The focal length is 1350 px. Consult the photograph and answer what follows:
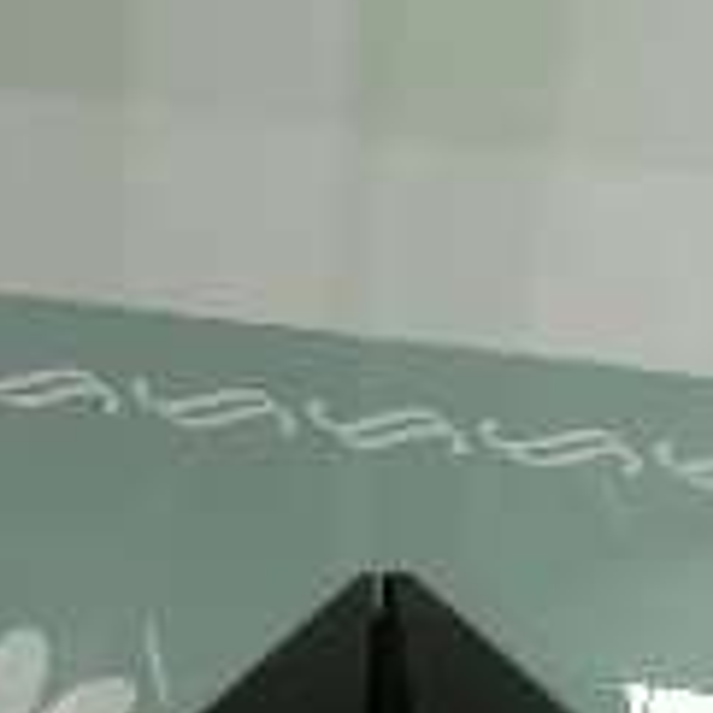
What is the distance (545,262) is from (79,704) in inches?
6.07

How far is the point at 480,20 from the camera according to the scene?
257 millimetres

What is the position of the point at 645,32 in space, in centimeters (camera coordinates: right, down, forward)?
(5.5, -6.2, 25.7)

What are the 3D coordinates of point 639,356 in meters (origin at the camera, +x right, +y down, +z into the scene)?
(0.060, 0.000, 0.284)

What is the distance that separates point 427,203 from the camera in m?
0.27

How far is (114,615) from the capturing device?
31.4cm

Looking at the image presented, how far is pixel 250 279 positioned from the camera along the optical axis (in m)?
0.28

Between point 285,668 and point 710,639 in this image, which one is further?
point 710,639

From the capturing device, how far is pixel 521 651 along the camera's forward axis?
0.31 metres

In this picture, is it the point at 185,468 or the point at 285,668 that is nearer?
the point at 285,668

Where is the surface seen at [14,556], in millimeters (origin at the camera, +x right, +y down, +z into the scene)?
(-78, 46, 309)

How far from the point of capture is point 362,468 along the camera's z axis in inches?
11.68

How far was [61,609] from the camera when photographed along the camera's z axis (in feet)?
1.03

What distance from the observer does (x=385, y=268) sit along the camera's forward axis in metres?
0.28

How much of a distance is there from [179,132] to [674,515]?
13.6cm

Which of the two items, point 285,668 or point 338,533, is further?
point 338,533

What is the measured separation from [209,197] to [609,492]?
108 millimetres

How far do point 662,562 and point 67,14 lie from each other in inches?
6.78

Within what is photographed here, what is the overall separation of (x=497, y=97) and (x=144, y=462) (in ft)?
0.36

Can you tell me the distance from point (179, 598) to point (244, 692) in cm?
16.6

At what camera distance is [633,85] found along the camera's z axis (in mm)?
261
